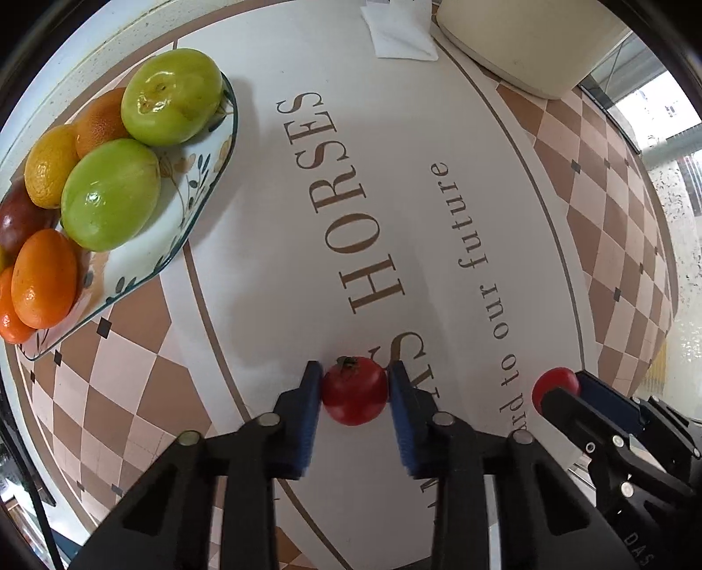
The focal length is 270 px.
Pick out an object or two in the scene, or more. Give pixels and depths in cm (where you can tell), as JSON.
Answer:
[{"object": "dark green stem stub", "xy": [347, 361], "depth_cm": 11.6}, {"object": "checked brown-and-pink tablecloth", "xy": [614, 228]}, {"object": "dark red fruit", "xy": [17, 219]}, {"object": "folded white paper napkin", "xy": [397, 31]}, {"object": "yellow lemon", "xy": [50, 166]}]

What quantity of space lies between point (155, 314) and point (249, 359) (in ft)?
0.209

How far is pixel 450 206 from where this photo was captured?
0.459ft

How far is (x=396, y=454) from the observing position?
0.133m

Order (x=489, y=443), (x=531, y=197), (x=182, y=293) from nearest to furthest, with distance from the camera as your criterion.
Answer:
(x=489, y=443) → (x=182, y=293) → (x=531, y=197)

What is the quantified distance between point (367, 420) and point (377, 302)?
5.7 centimetres

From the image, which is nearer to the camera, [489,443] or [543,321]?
[489,443]

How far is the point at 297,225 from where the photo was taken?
132 millimetres

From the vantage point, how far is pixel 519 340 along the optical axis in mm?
142

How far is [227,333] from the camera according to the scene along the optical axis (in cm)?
12.7

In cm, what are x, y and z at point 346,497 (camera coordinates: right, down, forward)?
(-0.4, 12.0, 12.9)

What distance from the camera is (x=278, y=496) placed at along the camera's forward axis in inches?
4.95

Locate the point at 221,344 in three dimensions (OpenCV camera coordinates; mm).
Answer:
(-68, 24, 127)

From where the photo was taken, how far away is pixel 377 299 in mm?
135

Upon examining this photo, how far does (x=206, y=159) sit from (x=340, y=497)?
207 mm

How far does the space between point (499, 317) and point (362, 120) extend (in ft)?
0.468

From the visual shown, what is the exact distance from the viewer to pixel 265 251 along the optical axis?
13.0 centimetres
